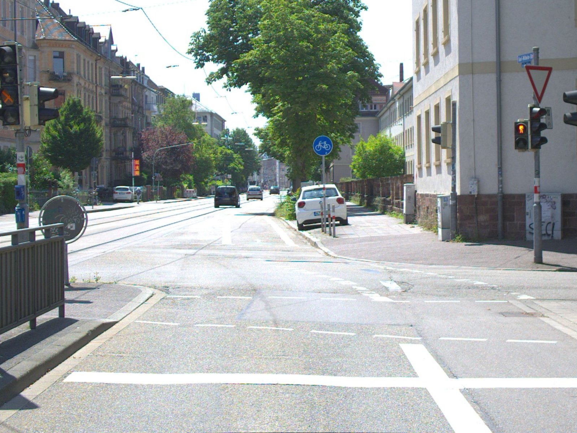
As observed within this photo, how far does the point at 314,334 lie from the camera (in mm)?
13069

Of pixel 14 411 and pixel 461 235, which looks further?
pixel 461 235

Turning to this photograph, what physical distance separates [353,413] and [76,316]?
6.03 meters

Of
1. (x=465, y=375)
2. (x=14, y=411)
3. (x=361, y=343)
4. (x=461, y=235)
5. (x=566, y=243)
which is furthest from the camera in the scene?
(x=461, y=235)

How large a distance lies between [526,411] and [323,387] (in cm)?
169

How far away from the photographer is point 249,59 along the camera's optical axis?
67.4m

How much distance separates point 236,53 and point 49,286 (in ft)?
180

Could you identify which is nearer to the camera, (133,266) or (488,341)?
(488,341)

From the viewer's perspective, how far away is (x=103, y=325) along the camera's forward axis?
505 inches

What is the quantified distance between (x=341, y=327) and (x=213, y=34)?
54.3 meters

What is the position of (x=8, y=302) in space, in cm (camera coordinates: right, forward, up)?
(-239, 1060, -73)

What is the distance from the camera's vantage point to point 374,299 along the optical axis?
17179mm

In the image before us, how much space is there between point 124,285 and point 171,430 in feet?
34.1

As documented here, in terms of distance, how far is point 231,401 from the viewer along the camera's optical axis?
8787 millimetres

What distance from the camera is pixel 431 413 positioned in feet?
28.1

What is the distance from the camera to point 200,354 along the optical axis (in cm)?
1147

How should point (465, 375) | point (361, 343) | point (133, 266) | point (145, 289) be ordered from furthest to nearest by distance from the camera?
point (133, 266) → point (145, 289) → point (361, 343) → point (465, 375)

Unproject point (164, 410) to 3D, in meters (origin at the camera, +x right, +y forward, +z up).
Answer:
(-0.84, 8.41, -1.31)

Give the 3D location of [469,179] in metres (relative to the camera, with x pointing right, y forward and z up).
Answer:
(4.28, 29.20, 0.87)

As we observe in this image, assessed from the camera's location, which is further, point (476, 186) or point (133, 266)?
point (476, 186)

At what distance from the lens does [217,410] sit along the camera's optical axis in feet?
27.7

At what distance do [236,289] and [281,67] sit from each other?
45.8 meters

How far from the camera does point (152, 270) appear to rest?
21944 millimetres
